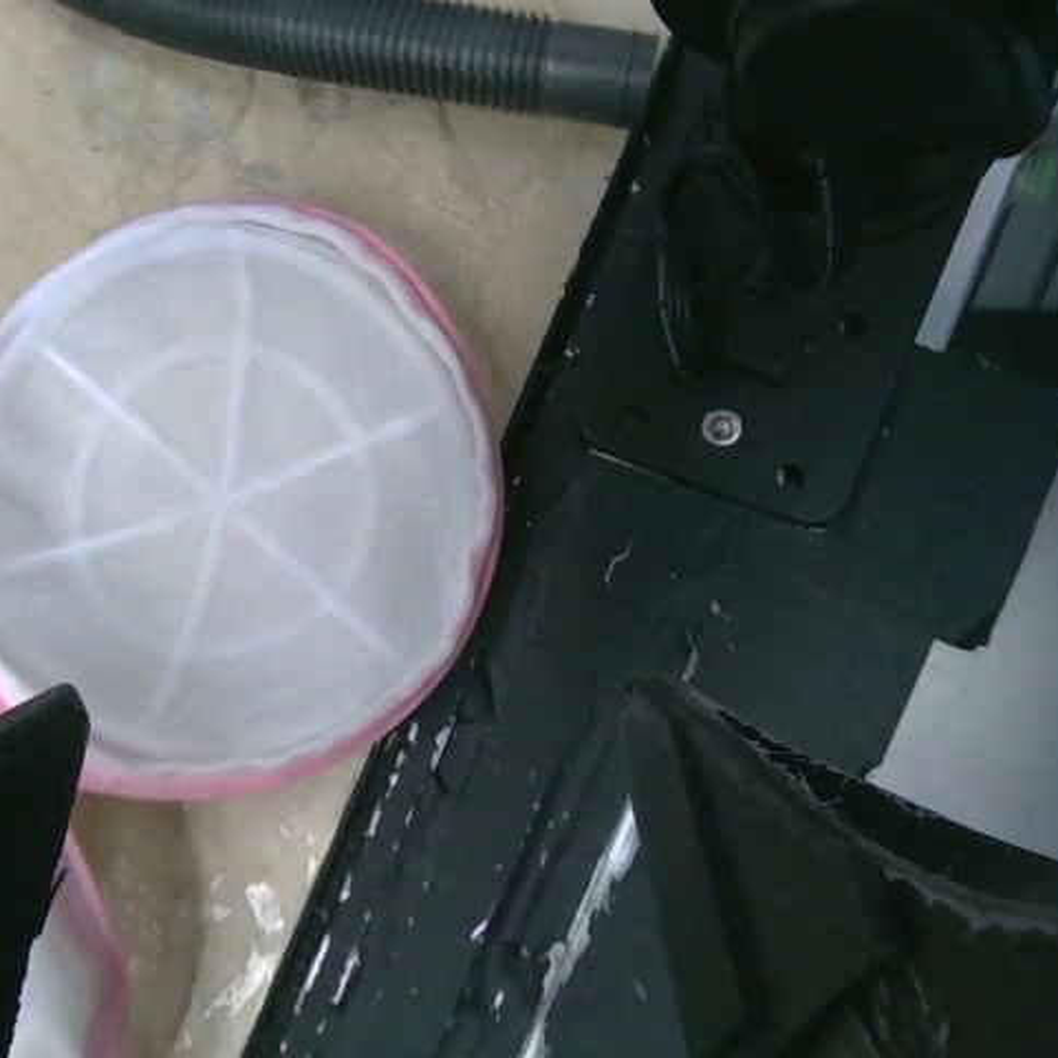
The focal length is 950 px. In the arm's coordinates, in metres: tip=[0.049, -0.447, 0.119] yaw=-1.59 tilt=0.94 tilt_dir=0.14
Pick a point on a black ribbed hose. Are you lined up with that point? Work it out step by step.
Black ribbed hose: at (433, 49)
Spot straight below the gripper: (468, 667)
Offset right in the picture ≈ -0.005 m
Offset up in the picture ≈ 0.159 m
Picture right, in the arm's axes = (cos(yaw), sin(yaw)) = (cos(-1.59), sin(-1.59)) = (-0.019, -1.000)
Picture up, in the arm's axes = (-sin(yaw), cos(yaw)) = (1.000, -0.019)
Move = offset right × picture right + offset up × picture up = -0.005 × (-0.019, -1.000) + 0.159 × (1.000, -0.019) = (0.159, 0.002) m
Goal = tip + move = (0.049, -0.447) + (0.159, 0.002) = (0.208, -0.445) m
Length of the move = √(0.159² + 0.002²) = 0.159 m
Lined up (within 0.02 m)? 0.159 ≥ 0.02, so no
